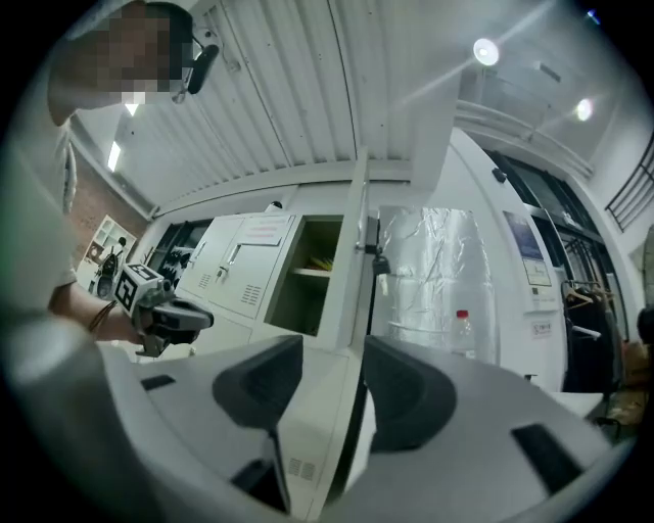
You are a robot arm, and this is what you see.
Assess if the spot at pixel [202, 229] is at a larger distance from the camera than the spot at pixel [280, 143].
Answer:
yep
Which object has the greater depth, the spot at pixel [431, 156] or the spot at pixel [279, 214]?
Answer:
the spot at pixel [431, 156]
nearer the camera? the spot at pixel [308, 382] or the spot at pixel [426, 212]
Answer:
the spot at pixel [308, 382]
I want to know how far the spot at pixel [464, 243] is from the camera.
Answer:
0.477 m
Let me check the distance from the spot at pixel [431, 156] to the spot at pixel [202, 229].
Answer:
3.465 m
